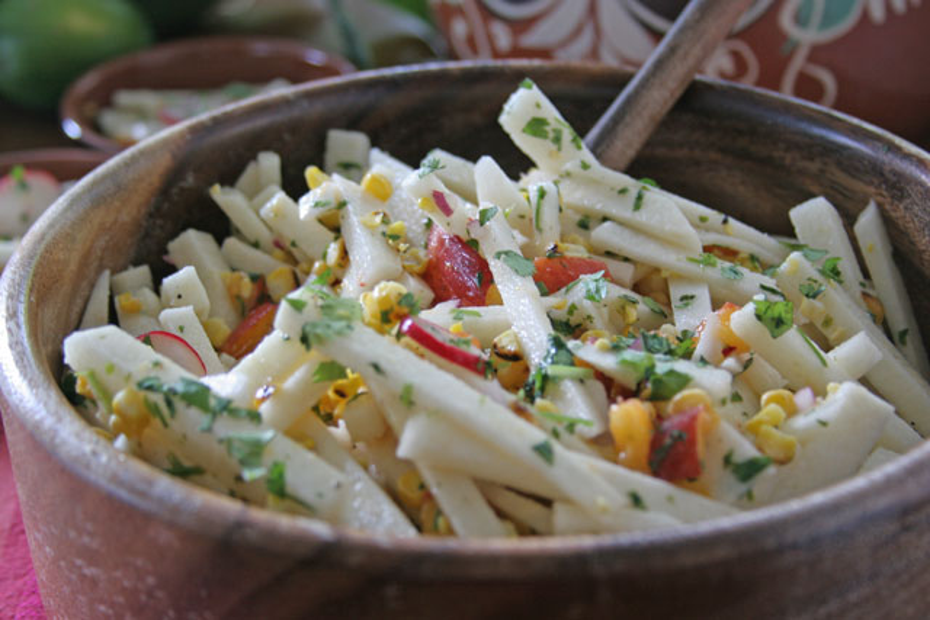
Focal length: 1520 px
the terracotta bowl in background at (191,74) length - 14 cm
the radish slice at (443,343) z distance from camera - 35 cm
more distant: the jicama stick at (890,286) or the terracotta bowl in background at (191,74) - the terracotta bowl in background
